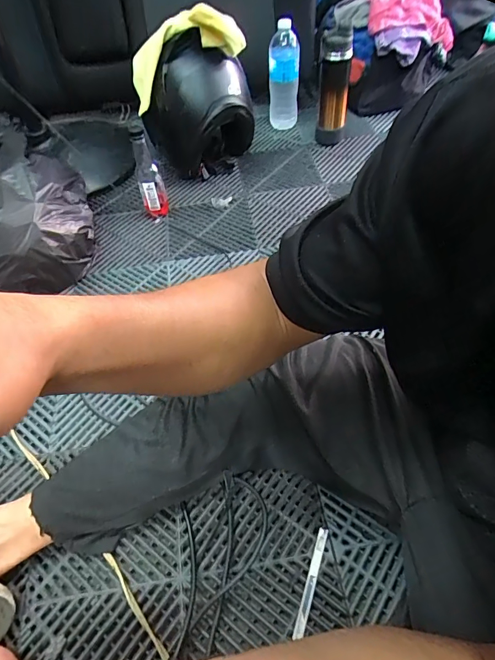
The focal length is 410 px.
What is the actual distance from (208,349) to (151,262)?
638 millimetres

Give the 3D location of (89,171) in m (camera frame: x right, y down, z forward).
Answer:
(-0.379, -0.380, 0.984)

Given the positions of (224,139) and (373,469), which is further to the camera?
(224,139)

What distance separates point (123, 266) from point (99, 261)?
0.063 meters

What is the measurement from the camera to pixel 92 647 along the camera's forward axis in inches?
18.98

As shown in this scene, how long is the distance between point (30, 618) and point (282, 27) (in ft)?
4.154

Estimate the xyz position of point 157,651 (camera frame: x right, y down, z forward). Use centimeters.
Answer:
(-10.4, 37.3, 47.0)

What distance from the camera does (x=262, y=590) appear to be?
1.687 feet

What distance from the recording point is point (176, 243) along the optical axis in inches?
35.48

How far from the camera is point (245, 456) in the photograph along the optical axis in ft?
1.796

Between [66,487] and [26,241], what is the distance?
0.425m

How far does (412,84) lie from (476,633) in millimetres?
1278

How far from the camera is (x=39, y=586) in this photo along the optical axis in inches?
20.66

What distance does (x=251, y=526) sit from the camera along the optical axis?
558 millimetres

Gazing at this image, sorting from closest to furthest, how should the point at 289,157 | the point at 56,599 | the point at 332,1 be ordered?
the point at 56,599 < the point at 289,157 < the point at 332,1

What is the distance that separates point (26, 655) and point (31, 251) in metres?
0.581

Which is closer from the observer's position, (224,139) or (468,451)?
(468,451)

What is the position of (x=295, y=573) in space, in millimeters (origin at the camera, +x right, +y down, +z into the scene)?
(61, 311, 518)

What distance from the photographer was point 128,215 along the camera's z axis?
0.962 metres

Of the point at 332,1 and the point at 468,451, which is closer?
the point at 468,451

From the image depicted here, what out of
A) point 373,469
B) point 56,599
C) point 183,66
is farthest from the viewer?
point 183,66

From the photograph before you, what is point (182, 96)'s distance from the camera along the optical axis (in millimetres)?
871

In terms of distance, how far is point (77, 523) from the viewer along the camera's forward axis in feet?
1.697
